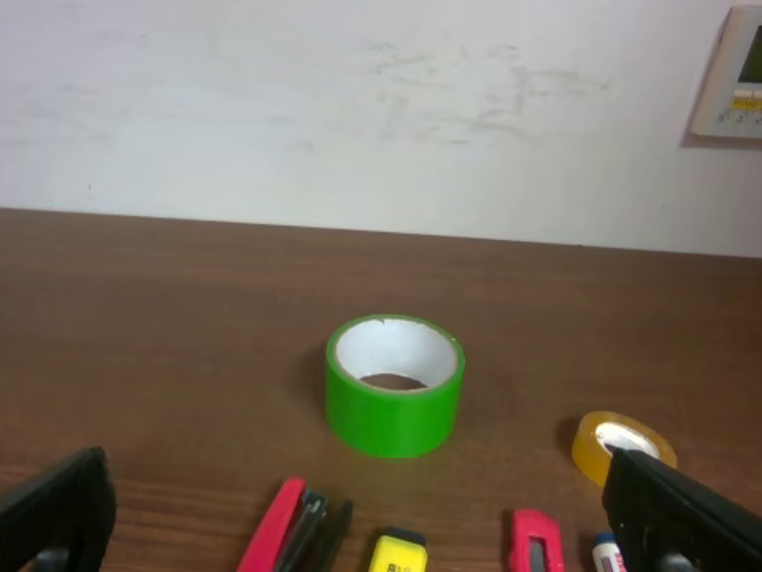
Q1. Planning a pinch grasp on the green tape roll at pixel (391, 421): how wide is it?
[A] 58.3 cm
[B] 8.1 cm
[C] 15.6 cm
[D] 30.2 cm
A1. B

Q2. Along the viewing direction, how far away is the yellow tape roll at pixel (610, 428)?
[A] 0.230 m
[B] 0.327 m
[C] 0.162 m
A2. B

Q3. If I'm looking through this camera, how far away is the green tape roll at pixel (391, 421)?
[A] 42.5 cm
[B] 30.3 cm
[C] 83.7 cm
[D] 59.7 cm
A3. B

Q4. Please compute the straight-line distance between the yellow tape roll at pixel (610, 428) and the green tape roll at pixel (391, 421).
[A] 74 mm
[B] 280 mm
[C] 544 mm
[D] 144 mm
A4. D

